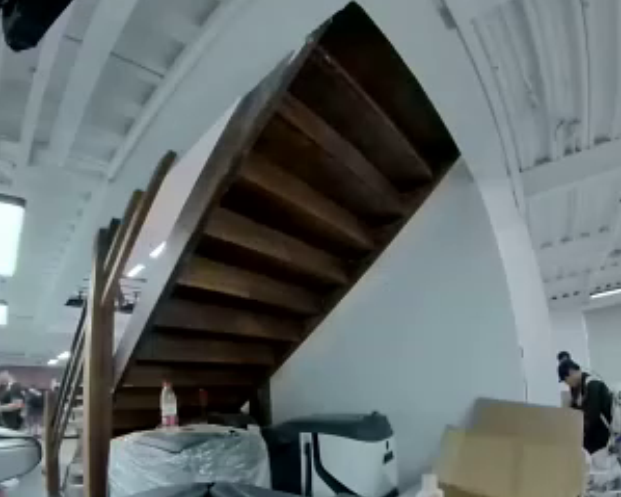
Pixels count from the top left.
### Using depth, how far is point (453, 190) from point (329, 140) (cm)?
96 cm

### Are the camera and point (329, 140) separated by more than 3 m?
No

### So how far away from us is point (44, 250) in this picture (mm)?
2123 mm

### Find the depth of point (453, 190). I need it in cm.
199 cm

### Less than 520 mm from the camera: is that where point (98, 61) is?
No

